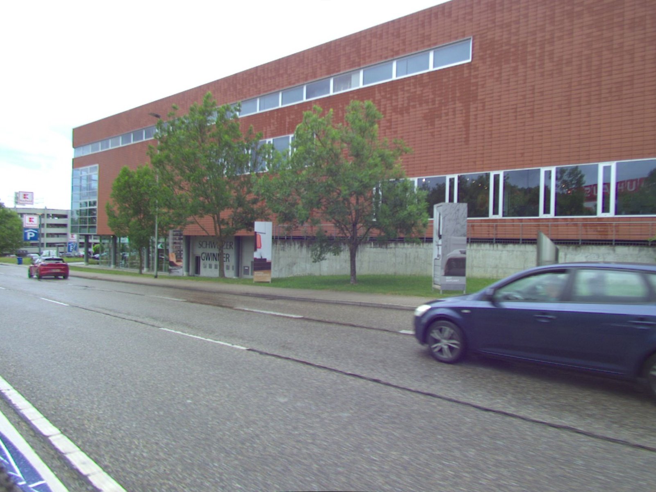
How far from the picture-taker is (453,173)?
2374 cm

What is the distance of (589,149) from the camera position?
779 inches

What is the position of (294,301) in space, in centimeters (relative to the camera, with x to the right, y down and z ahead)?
(-120, 191, 1457)

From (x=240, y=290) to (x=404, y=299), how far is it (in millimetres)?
7730

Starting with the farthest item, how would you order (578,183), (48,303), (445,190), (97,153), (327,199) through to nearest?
(97,153) > (578,183) > (445,190) > (327,199) > (48,303)

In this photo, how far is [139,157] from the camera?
44.2 metres

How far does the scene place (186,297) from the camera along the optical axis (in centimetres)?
1558

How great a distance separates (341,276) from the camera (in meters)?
23.0

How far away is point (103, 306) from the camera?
492 inches

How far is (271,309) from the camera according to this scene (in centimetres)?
1205

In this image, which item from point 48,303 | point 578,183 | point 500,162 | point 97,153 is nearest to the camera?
point 48,303

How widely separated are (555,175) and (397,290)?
11314 millimetres

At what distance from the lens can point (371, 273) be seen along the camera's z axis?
24850mm

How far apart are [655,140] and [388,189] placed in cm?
1263

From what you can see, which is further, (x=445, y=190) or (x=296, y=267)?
(x=296, y=267)

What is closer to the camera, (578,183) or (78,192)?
(578,183)

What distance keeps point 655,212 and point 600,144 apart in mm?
3865

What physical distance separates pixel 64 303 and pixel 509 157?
21309 millimetres

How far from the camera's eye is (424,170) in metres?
24.8

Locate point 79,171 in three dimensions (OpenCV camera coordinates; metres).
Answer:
(-32.12, -9.36, 52.79)

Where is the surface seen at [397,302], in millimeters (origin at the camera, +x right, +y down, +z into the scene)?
(2102, 1676, 12372)

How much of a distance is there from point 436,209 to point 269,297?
278 inches

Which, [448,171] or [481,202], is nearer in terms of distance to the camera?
[448,171]
